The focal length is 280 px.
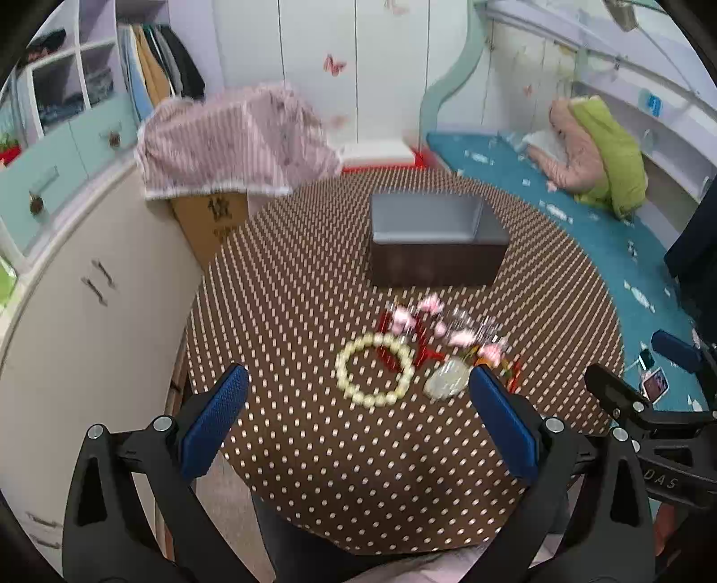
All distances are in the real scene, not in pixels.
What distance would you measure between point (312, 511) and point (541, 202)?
4.112 feet

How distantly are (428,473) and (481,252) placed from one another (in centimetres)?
21.5

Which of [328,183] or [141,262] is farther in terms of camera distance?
[141,262]

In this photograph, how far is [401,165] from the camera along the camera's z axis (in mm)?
1320

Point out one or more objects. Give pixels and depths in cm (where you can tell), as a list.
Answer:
- cream bead bracelet (375, 370)
- open dark box (435, 240): 25.6 cm
- round polka-dot table (314, 471): 17.7 cm
- pink striped cloth (233, 144): 78.2 cm
- pale jade bangle (408, 371)

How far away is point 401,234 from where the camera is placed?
25.9 cm

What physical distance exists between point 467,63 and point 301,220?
5.104 feet

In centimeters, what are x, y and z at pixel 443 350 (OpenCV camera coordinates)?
(8.0, 5.8, 24.6)

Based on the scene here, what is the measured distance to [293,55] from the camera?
1057 mm

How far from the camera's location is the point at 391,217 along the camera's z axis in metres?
0.281

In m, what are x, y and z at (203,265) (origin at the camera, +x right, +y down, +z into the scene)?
(-0.771, -0.112, 1.201)

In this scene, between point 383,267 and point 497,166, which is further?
point 497,166

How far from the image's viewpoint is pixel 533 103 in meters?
1.231

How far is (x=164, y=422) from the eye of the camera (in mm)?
61

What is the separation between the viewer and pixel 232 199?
95.6cm

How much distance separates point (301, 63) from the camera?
1100mm

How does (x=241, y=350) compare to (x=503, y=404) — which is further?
(x=241, y=350)

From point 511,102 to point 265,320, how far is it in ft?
6.251
